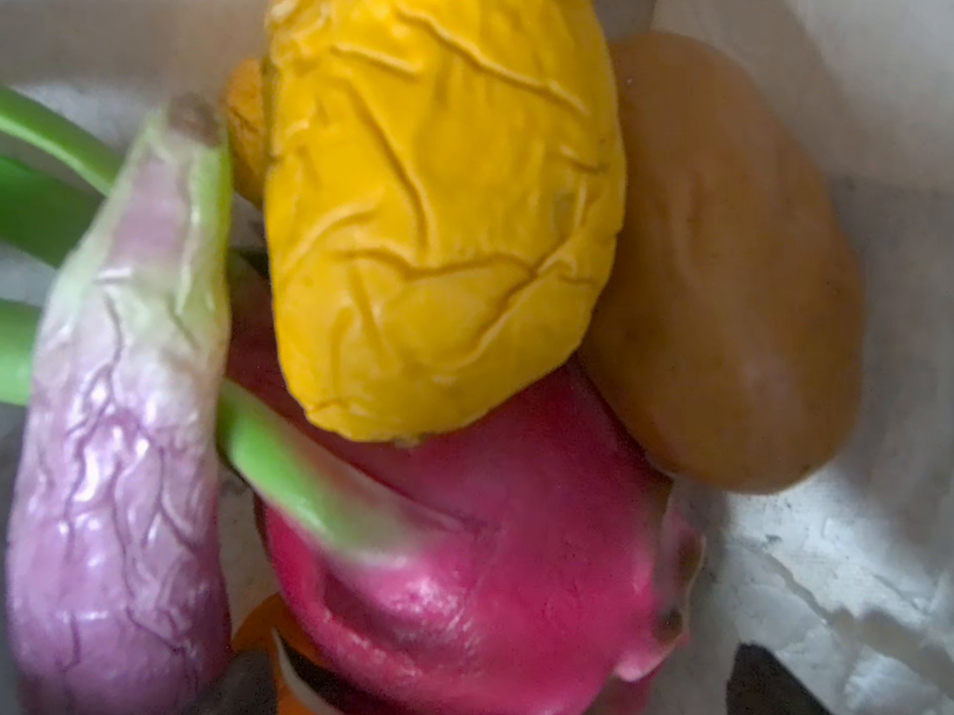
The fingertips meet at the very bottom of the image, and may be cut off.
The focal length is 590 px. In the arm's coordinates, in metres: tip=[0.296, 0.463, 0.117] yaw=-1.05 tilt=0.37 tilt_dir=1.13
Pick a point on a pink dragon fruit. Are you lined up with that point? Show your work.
Pink dragon fruit: pixel (470, 567)
Where the gripper would land: (506, 640)
Offset right in the picture ≈ -0.006 m
Offset up in the picture ≈ 0.013 m
Picture right, in the arm's axes = (cos(yaw), sin(yaw)) = (cos(-1.05), sin(-1.05)) = (0.498, -0.867)
Picture up, in the arm's axes = (-sin(yaw), cos(yaw)) = (0.867, 0.498)
Move = offset right × picture right + offset up × picture up = -0.006 × (0.498, -0.867) + 0.013 × (0.867, 0.498) = (0.008, 0.012) m
Goal = tip + move = (0.296, 0.463) + (0.008, 0.012) = (0.304, 0.475) m
Length of the move = √(0.008² + 0.012²) = 0.014 m
Lined up (within 0.02 m)? 0.014 < 0.02, so yes
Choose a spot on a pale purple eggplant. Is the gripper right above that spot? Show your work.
Pale purple eggplant: pixel (118, 458)
Where the gripper would land: (506, 640)
Offset right in the picture ≈ -0.049 m
Offset up in the picture ≈ 0.039 m
Picture right, in the arm's axes = (cos(yaw), sin(yaw)) = (cos(-1.05), sin(-1.05)) = (0.498, -0.867)
Picture up, in the arm's axes = (-sin(yaw), cos(yaw)) = (0.867, 0.498)
Move = offset right × picture right + offset up × picture up = -0.049 × (0.498, -0.867) + 0.039 × (0.867, 0.498) = (0.009, 0.062) m
Goal = tip + move = (0.296, 0.463) + (0.009, 0.062) = (0.305, 0.525) m
Length of the move = √(0.009² + 0.062²) = 0.063 m
Lined up (within 0.02 m)? 0.063 ≥ 0.02, so no
